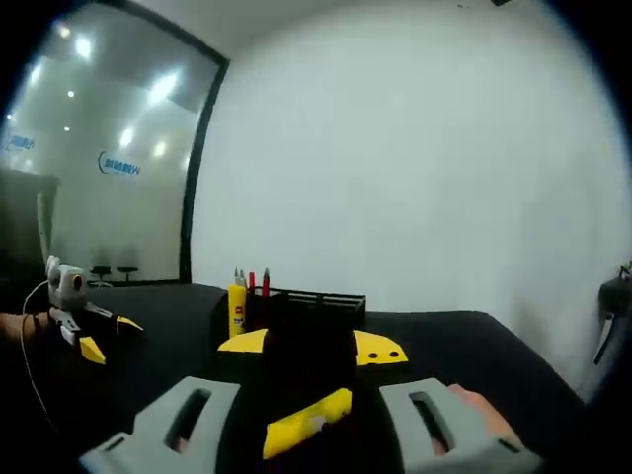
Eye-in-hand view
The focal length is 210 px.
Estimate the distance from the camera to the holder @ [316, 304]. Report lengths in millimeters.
298 mm.
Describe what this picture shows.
A fisheye view from a gripper shows a dark table with a black organizer holding pens and a yellow tube, in front of a plain white wall, with a glass partition and another gripper-like device on the left.
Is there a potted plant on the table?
No, there isn't one.
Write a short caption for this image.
A gripper's view of a black desk organizer on a dark table.
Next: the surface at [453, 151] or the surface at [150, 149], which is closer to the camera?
The surface at [453, 151].
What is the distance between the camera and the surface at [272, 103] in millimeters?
785 mm.
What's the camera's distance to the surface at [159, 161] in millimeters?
782 mm.
